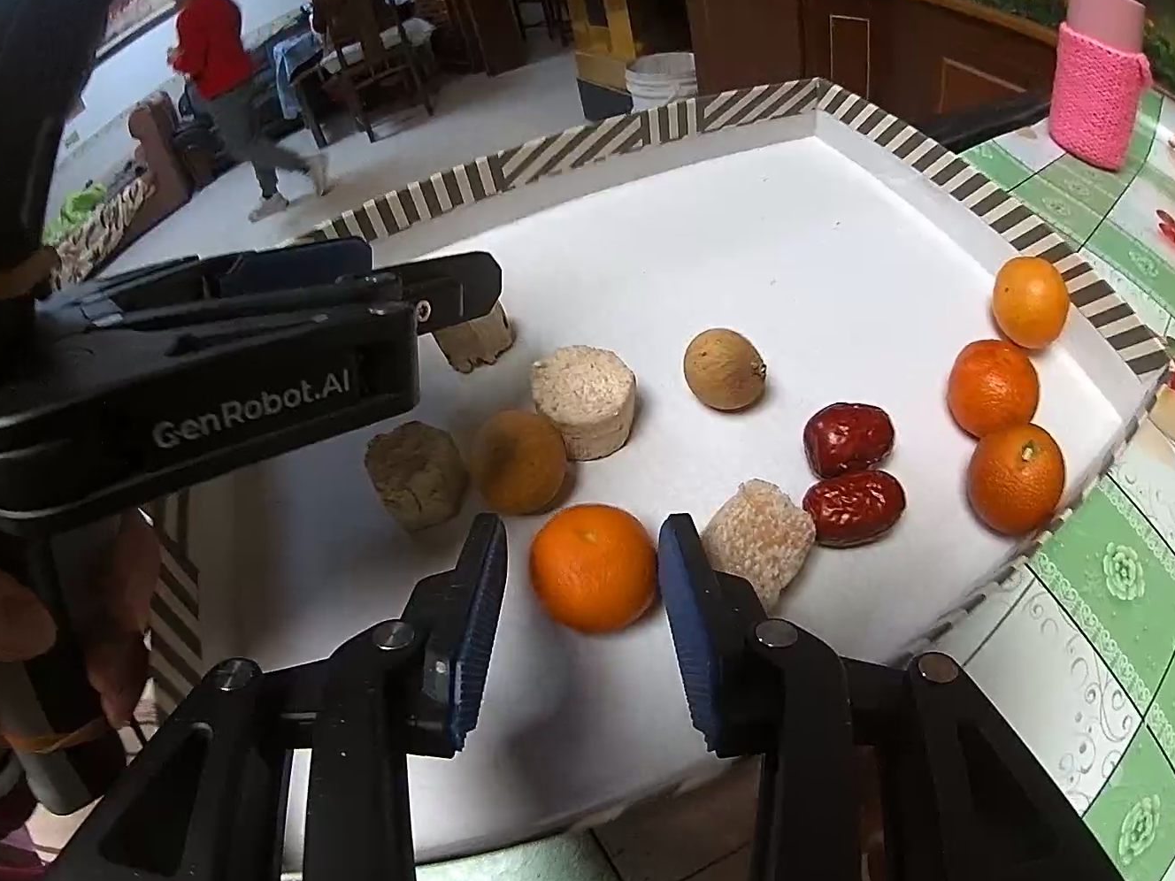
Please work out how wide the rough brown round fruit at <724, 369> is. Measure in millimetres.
23 mm

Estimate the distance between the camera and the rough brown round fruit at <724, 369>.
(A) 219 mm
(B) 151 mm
B

